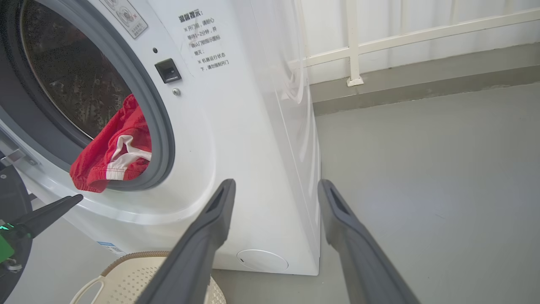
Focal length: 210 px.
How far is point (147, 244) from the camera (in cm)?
44.1
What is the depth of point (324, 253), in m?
0.444
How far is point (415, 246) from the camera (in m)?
0.406
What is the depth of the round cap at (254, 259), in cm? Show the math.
Real size ≈ 9.8 cm
Endpoints: (237, 258), (287, 263)
Apparent size = √((287 - 237)² + (263 - 258)²) = 50 px
Depth = focal length × real size / apparent size = 210 × 9.8 / 50 = 41.2 cm
